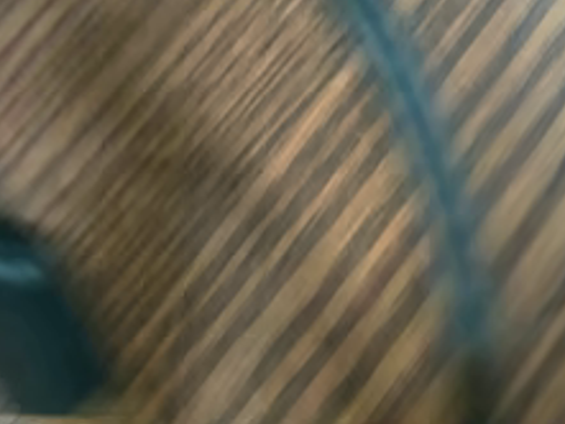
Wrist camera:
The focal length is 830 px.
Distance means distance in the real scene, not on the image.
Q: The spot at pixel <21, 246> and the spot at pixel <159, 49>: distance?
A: About 29 mm.
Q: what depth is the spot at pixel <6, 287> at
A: Looks like 101 mm.
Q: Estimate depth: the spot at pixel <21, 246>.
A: Around 104 mm.
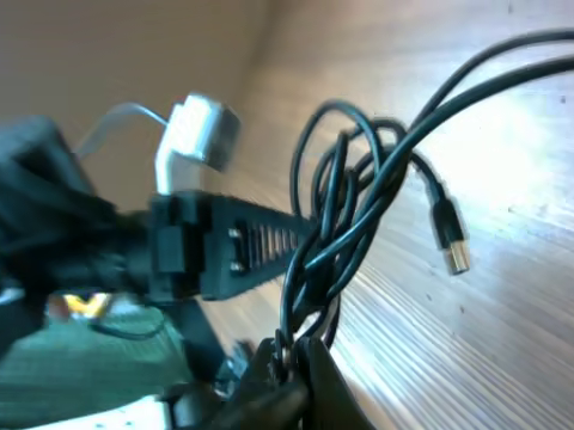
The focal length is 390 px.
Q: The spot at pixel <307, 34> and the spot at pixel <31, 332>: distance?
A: About 641 mm.
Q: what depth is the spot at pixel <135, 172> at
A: Looks like 874 mm.
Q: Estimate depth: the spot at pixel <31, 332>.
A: Around 261 mm.
